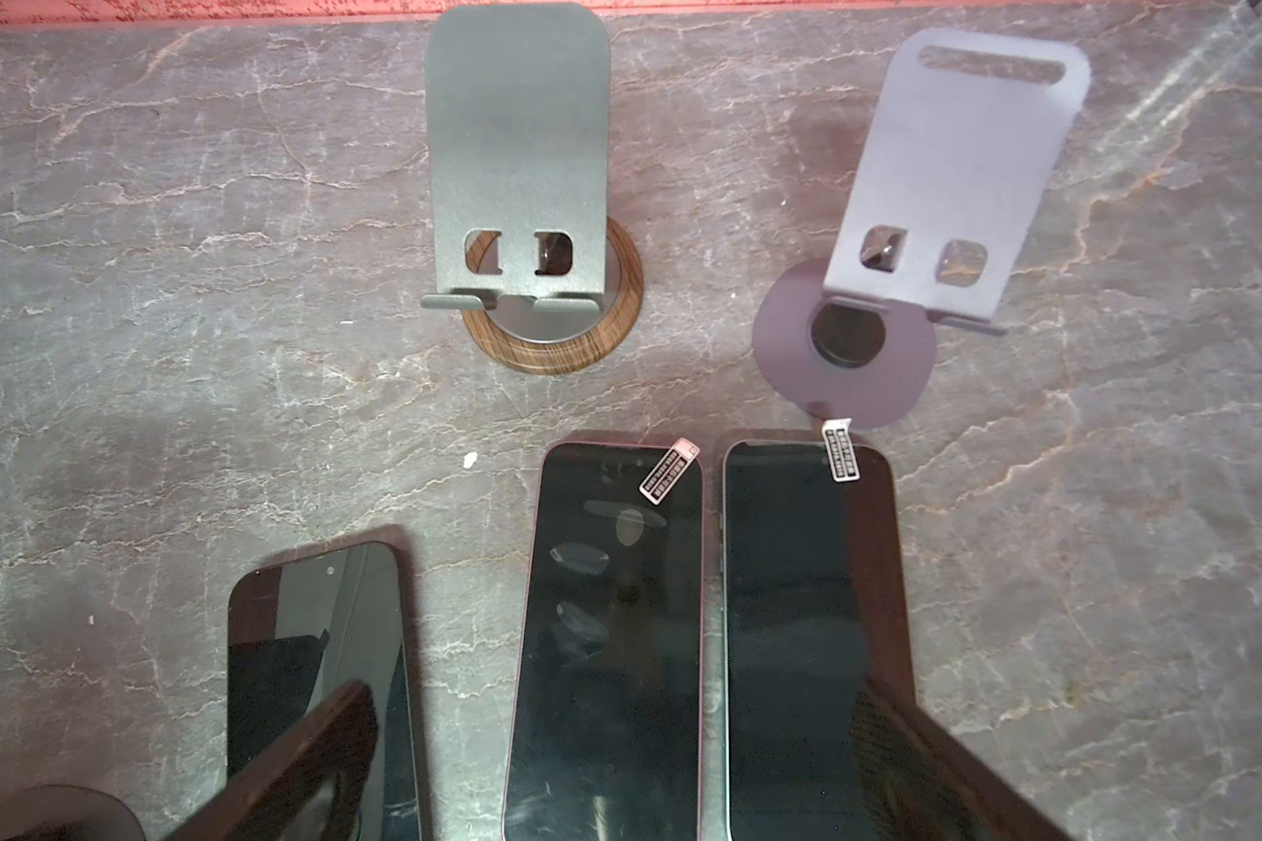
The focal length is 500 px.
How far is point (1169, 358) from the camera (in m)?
0.232
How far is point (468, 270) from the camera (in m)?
0.194
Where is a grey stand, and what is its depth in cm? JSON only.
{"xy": [517, 138], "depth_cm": 18.2}
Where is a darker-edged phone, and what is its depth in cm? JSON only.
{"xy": [802, 648], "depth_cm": 19.0}
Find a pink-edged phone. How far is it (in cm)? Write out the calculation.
Position in the image: (607, 655)
Endpoints: (522, 651), (698, 666)
Apparent size = √((698 − 522)² + (666 − 651)²) = 177 px
Physical size ≈ 6.8 cm
Depth = focal length × physical size ÷ apparent size = 500 × 6.8 ÷ 177 = 19.2 cm
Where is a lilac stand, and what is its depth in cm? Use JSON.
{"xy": [954, 167], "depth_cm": 16.6}
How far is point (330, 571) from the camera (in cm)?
20.5
